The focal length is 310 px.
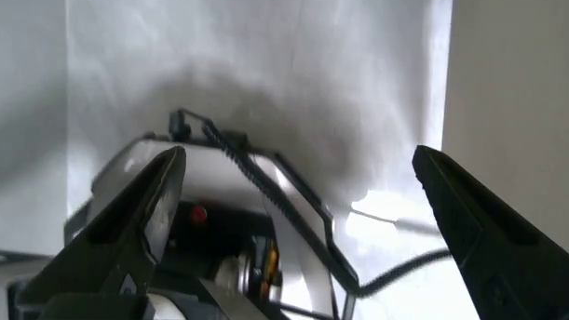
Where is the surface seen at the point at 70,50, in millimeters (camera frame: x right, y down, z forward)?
(-525, -268, 730)

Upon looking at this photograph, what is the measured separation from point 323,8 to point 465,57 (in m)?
0.31

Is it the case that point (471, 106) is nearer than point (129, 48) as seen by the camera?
Yes

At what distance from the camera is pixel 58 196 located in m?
0.79

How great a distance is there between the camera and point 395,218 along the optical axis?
2.365 feet

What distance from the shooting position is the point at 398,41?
25.46 inches

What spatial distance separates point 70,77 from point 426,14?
0.84m

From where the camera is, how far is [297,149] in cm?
71.7

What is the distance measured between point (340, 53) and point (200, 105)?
34.1 cm

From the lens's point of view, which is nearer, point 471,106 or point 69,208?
point 471,106

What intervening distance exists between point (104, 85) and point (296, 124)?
48.3 centimetres

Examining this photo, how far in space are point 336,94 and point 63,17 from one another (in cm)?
66.5

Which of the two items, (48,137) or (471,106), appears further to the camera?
(48,137)

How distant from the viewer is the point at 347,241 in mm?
751

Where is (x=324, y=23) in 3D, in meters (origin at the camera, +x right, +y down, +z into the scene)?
(0.086, -0.293, 0.654)

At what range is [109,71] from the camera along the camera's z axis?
2.394 feet

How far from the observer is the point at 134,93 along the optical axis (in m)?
0.73

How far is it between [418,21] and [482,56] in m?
0.26

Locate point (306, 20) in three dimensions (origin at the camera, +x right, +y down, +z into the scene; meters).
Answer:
(0.048, -0.301, 0.656)

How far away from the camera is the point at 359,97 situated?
0.68m

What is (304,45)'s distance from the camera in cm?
66.8
